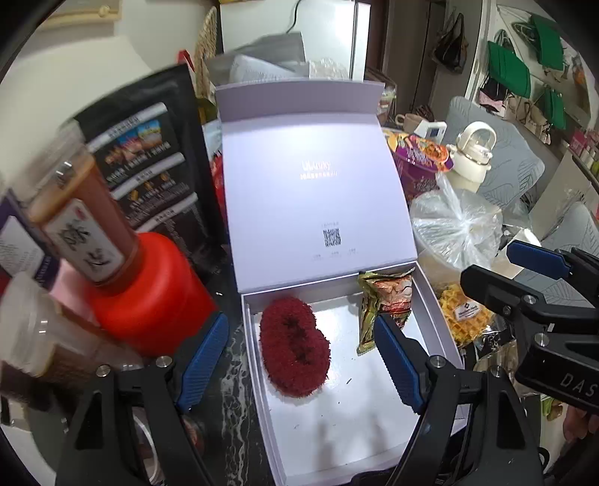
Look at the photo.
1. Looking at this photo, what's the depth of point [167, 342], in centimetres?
Somewhere near 16.2 cm.
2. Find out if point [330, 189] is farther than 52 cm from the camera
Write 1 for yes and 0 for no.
0
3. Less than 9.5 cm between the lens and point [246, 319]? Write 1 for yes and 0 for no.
0
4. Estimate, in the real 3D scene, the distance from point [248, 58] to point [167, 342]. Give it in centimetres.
Close to 43.4 cm.
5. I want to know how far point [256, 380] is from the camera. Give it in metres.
It's 0.199 m away.
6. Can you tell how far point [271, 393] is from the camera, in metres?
0.225 m.
